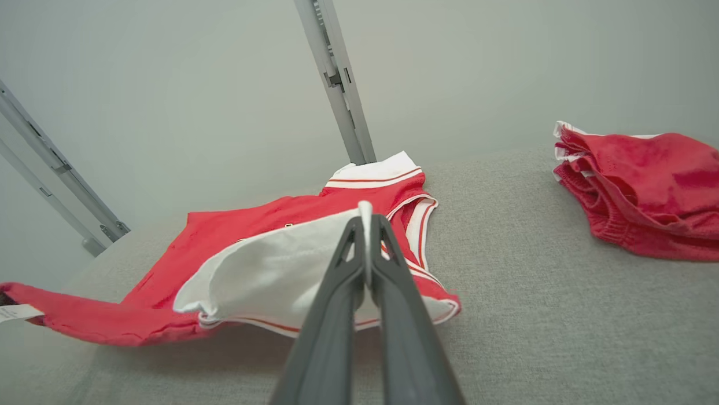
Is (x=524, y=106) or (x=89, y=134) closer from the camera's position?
(x=524, y=106)

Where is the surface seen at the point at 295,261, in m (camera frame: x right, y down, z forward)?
(-0.029, 0.026, 0.128)

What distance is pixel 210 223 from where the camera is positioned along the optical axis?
0.470 m

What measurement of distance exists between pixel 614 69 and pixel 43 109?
1.599 m

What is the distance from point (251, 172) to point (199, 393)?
2.394 ft

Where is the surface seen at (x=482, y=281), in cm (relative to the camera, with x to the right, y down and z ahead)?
(10.8, 7.0, 25.1)

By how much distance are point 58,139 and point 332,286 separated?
4.468 feet

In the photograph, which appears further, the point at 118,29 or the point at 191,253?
the point at 118,29

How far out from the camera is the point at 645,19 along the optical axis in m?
0.522

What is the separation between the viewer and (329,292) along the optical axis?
72 millimetres

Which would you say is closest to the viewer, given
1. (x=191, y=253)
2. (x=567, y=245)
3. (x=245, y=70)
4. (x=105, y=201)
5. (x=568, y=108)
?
(x=567, y=245)

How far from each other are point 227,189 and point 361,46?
62.9 cm

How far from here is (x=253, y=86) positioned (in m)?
0.735

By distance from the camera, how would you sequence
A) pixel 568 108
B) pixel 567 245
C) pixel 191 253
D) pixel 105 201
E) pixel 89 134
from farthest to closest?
pixel 105 201
pixel 89 134
pixel 568 108
pixel 191 253
pixel 567 245

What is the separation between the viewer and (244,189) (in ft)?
3.066

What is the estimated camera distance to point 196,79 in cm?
74.3

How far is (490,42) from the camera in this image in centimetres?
58.9

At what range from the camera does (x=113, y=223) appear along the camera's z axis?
1109 mm

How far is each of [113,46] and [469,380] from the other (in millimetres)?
1051

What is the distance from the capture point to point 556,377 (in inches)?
7.17

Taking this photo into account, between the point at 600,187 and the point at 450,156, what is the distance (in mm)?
509

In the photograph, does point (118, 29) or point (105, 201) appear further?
point (105, 201)

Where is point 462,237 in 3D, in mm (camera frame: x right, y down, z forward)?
(108, 37, 300)
